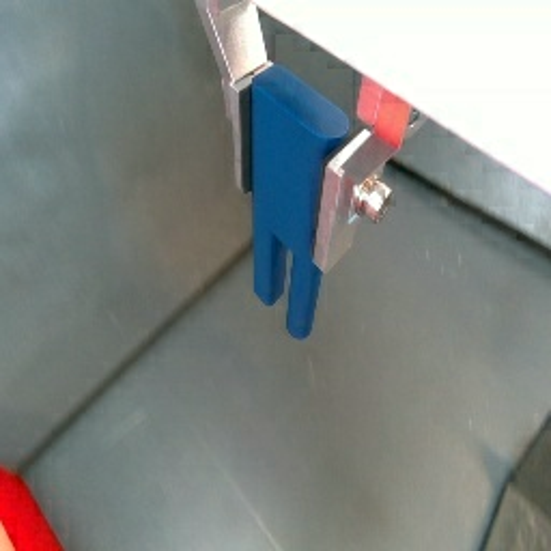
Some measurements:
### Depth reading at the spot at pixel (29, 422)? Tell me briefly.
It's roughly 20.1 cm from the lens.

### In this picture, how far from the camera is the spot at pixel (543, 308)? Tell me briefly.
Close to 23.9 cm.

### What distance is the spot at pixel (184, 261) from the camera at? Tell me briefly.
Roughly 25.0 cm.

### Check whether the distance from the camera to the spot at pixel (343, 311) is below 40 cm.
Yes

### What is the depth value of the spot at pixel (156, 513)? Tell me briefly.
Its depth is about 18.9 cm.

